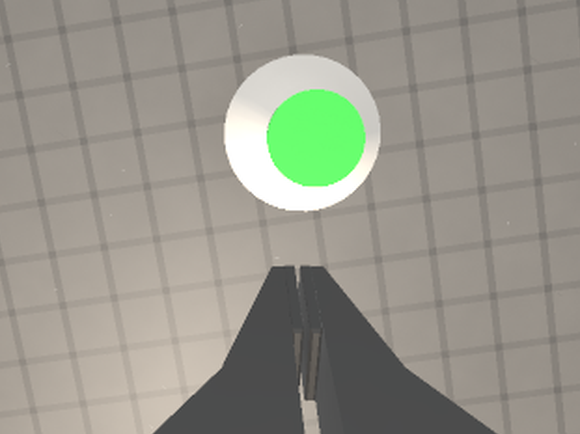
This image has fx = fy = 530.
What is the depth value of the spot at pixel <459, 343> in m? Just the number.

0.373

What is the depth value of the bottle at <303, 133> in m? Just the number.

0.160

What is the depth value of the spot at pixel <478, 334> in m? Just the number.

0.373

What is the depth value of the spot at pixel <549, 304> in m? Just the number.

0.372

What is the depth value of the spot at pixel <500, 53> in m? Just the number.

0.339

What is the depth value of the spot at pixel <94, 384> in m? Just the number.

0.364

